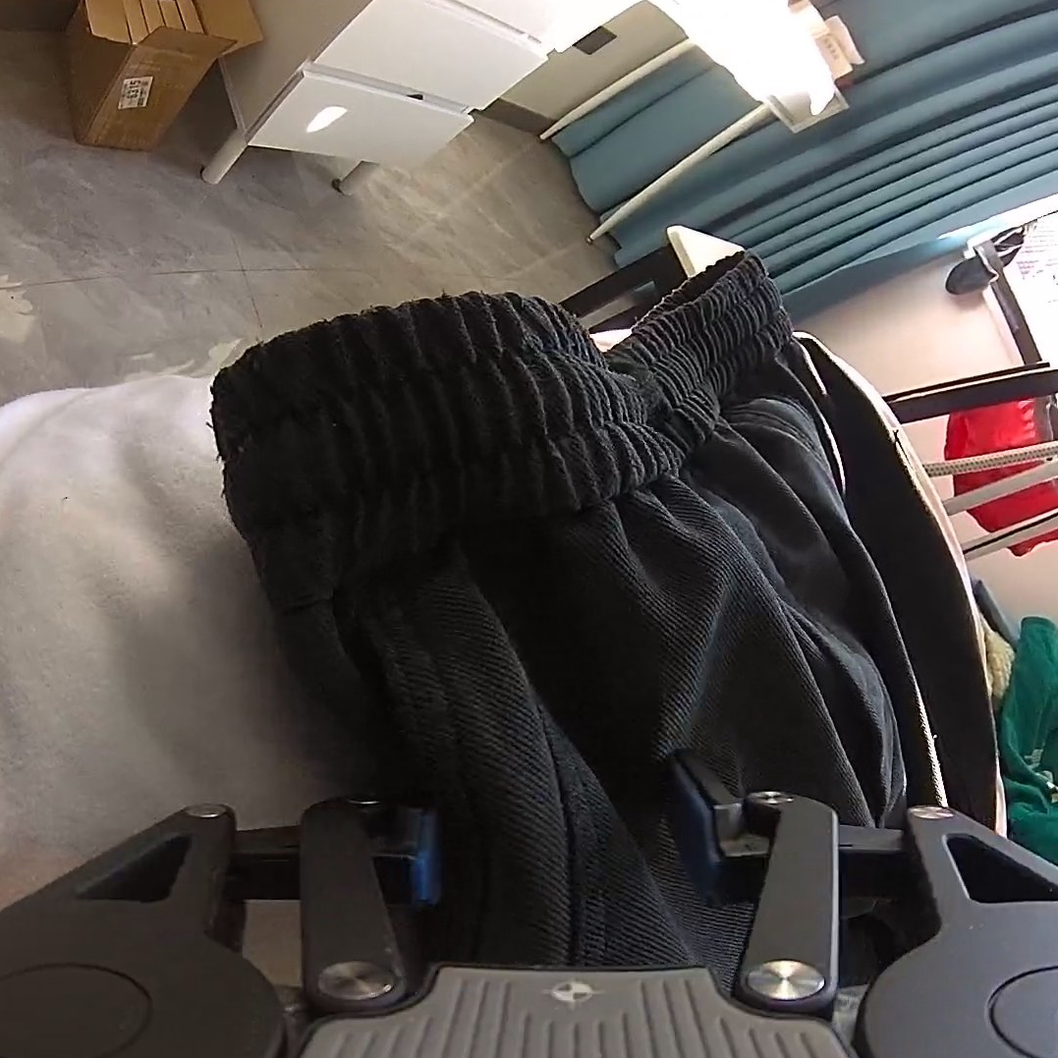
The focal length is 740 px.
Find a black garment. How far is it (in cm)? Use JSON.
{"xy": [551, 566], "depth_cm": 14.7}
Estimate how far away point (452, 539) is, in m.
0.140
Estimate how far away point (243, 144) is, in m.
0.839
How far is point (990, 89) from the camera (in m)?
1.243
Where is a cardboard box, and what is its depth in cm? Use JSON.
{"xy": [169, 42], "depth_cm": 63.4}
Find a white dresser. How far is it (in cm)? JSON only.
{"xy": [398, 21], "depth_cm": 70.1}
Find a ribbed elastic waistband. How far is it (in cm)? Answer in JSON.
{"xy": [376, 432], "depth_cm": 12.6}
